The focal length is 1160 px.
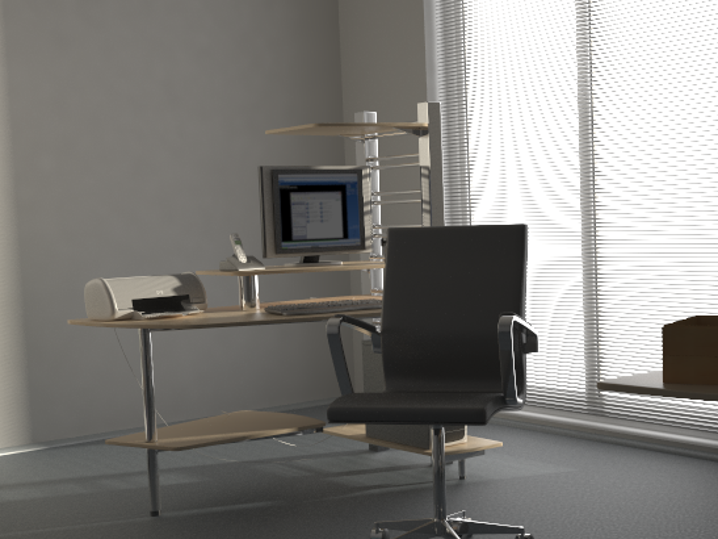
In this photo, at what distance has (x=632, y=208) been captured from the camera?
5245 mm

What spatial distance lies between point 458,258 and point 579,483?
4.10ft

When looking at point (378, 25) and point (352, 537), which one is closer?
point (352, 537)

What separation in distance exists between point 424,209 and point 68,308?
2.07 metres

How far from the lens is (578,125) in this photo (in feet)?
18.0

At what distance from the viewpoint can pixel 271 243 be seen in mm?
4849

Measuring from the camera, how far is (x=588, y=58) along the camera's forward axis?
5.56 metres

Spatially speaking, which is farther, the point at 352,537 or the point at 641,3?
the point at 641,3

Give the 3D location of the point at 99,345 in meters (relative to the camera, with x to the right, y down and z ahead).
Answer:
(-1.33, 0.39, 6.12)

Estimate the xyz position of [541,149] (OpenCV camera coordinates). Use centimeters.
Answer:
(93, -61, 588)

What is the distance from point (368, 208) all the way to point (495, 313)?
1.44m

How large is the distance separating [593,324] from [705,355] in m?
3.28

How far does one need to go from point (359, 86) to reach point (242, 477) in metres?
2.71

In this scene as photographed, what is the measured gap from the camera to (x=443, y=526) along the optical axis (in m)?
3.63

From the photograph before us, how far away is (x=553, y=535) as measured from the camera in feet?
12.6

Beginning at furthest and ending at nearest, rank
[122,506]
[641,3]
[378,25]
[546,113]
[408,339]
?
[378,25] → [546,113] → [641,3] → [122,506] → [408,339]

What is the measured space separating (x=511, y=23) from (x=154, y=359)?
8.44 feet

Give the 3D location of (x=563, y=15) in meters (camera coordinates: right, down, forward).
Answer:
(1.01, -1.25, 5.70)

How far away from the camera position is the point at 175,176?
6.36 meters

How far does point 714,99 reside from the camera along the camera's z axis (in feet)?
16.3

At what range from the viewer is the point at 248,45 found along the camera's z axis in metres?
6.60

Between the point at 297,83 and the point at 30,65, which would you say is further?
the point at 297,83

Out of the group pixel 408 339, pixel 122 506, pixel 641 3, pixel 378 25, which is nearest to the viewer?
pixel 408 339
